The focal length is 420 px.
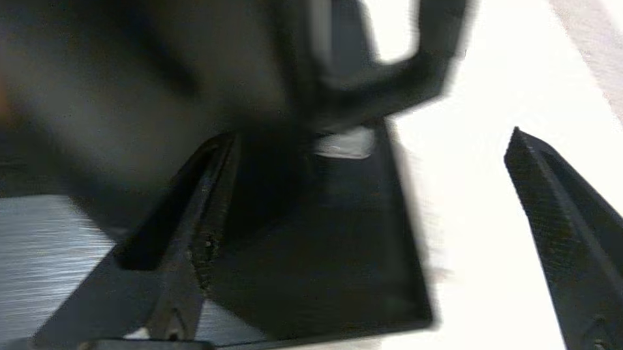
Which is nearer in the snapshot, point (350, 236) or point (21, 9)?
point (21, 9)

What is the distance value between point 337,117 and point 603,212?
0.12 m

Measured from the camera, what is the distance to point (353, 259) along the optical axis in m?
0.21

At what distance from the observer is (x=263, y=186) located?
0.639 ft

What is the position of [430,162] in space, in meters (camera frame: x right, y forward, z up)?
(0.072, 0.249, 0.007)

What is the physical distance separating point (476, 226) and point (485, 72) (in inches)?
4.65

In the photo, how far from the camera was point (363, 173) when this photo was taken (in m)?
0.23

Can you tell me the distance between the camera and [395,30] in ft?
1.01

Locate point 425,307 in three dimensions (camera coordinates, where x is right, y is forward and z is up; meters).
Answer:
(0.053, 0.196, -0.062)

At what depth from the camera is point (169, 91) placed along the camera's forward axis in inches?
5.23

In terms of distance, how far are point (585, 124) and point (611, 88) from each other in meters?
0.03

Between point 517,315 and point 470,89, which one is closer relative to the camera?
point 517,315

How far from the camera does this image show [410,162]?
0.816 feet

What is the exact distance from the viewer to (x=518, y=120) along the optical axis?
26.6 centimetres

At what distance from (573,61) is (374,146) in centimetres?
17.3

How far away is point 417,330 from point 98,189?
15.2cm

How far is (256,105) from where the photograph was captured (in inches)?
6.25

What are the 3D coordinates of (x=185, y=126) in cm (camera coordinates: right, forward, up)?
(-4.3, 14.6, 1.6)

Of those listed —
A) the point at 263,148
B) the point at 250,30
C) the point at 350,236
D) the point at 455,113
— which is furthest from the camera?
the point at 455,113

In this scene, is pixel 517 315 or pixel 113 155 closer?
pixel 113 155

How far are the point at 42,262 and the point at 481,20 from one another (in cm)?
32.1

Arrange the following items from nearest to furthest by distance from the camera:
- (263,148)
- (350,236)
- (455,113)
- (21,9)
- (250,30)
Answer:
1. (21,9)
2. (250,30)
3. (263,148)
4. (350,236)
5. (455,113)

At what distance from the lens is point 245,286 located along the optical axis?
207 millimetres
